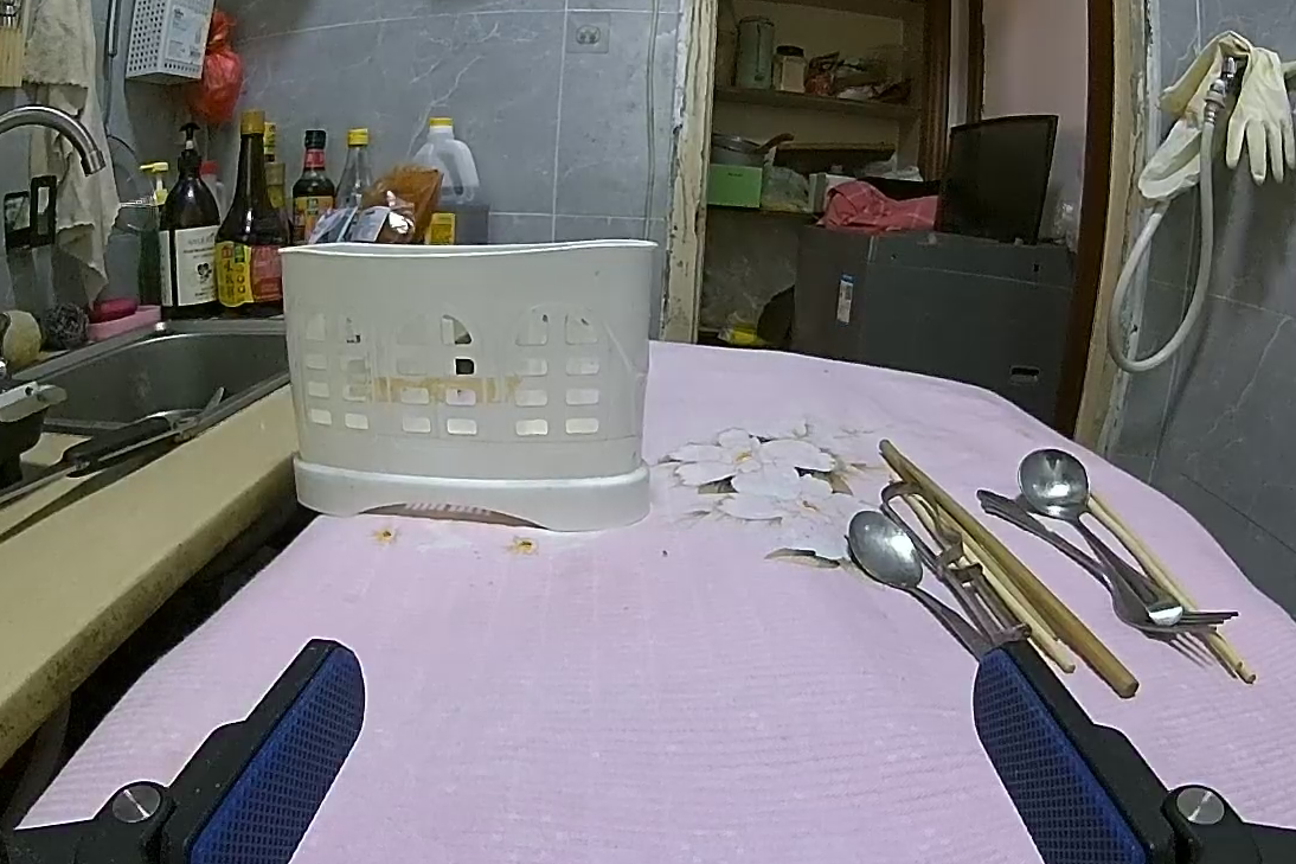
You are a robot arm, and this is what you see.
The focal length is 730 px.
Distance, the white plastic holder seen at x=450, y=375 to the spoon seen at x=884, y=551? 0.207 metres
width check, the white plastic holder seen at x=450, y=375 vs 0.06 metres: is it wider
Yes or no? yes
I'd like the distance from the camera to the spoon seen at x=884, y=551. 0.307 metres
